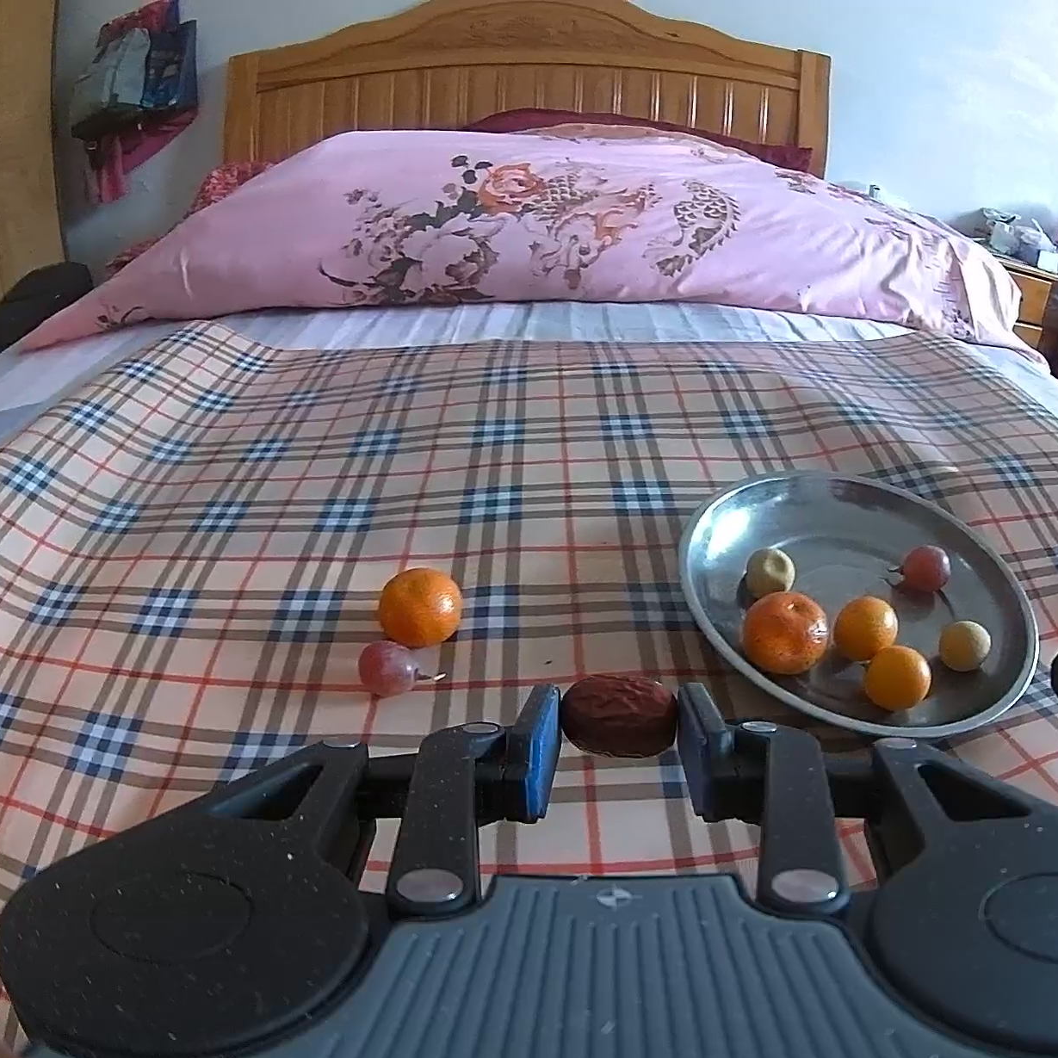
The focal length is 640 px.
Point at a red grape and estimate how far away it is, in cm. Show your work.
Pixel: (390, 670)
Edge pixels: (388, 640), (388, 696)
Apparent size = 696 - 640 = 56 px
Real size: about 2.6 cm
Distance = focal length * real size / apparent size = 640 * 2.6 / 56 = 29.7 cm
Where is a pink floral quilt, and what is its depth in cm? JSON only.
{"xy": [356, 219], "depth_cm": 72.5}
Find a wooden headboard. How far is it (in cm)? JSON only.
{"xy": [442, 64], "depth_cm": 148.9}
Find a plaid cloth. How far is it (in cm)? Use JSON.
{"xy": [184, 546], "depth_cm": 35.9}
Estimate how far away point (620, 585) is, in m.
0.355
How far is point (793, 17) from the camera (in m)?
1.512
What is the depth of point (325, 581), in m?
0.345
